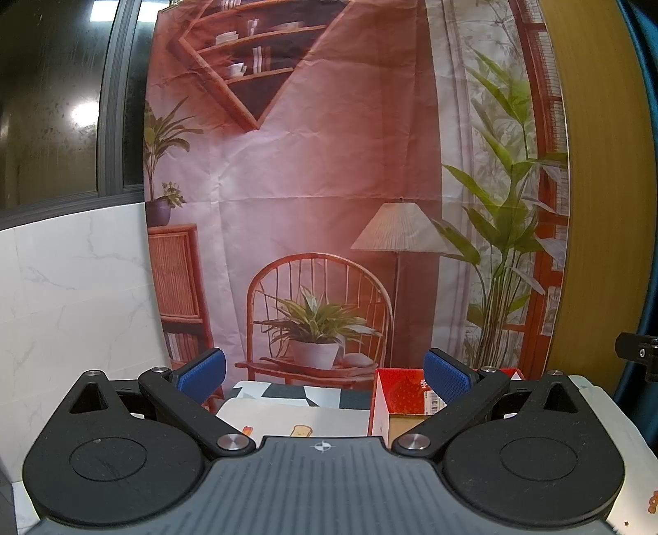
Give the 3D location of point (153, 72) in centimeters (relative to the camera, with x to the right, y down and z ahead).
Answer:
(-52.7, -63.2, 68.0)

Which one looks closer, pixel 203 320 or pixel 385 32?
pixel 385 32

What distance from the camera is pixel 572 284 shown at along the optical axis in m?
0.63

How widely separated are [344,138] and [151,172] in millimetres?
567

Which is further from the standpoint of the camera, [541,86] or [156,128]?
[156,128]

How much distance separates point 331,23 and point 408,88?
270 mm

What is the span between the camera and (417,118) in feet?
2.06

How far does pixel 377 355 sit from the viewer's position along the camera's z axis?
810 mm

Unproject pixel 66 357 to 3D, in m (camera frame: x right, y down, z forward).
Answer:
(-0.929, 0.292, 0.787)

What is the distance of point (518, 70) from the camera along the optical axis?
52.7cm

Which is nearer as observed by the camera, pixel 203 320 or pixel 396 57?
pixel 396 57

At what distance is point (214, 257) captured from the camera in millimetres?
806

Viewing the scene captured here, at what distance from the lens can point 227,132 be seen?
2.315ft

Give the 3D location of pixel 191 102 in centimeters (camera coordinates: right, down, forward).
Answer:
(-36.6, -48.3, 69.3)

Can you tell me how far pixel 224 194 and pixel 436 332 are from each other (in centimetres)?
66.5

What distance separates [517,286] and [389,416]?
1.530 ft

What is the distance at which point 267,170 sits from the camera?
2.364ft

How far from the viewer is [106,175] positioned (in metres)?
0.92

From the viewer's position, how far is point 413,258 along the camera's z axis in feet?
2.37

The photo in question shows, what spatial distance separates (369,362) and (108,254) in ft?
3.07

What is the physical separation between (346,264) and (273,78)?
51.4 cm
